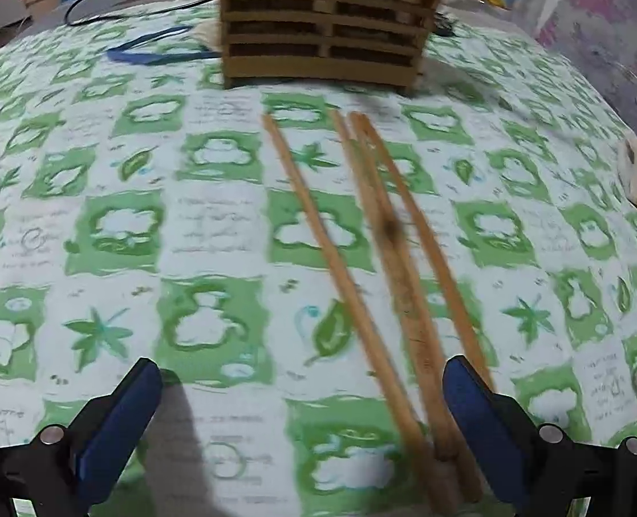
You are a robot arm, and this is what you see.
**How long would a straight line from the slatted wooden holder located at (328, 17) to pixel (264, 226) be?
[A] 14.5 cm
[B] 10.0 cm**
[A]

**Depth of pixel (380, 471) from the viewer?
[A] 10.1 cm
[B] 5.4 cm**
[A]

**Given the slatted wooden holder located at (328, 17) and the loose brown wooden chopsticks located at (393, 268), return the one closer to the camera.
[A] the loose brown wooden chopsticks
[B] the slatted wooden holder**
[A]

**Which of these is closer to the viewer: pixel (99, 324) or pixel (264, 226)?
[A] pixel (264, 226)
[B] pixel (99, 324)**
[B]

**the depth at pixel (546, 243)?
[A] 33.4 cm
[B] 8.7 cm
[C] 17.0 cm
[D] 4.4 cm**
[C]

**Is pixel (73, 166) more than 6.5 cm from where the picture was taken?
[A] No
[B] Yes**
[B]

